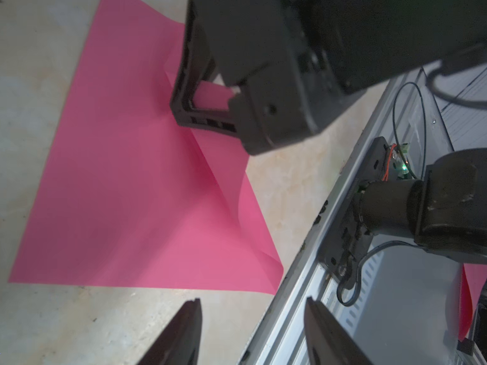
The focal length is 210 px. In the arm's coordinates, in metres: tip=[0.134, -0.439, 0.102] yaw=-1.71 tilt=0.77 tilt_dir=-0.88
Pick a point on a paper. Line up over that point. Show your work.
Paper: at (145, 213)
Where the gripper would land: (185, 258)
Offset right in the image ≈ -0.030 m
Offset up in the image ≈ 0.034 m
Image right, in the arm's axes = (cos(yaw), sin(yaw)) = (cos(-1.71), sin(-1.71)) = (-0.139, -0.990)
Image up, in the arm's axes = (-sin(yaw), cos(yaw)) = (0.990, -0.139)
Move = offset right · image right + offset up · image up = -0.030 · (-0.139, -0.990) + 0.034 · (0.990, -0.139) = (0.038, 0.025) m
Goal = tip + move = (0.134, -0.439) + (0.038, 0.025) = (0.172, -0.414) m
Distance to move = √(0.038² + 0.025²) = 0.045 m
Lined up to begin with (within 0.02 m)? 0.045 ≥ 0.02, so no
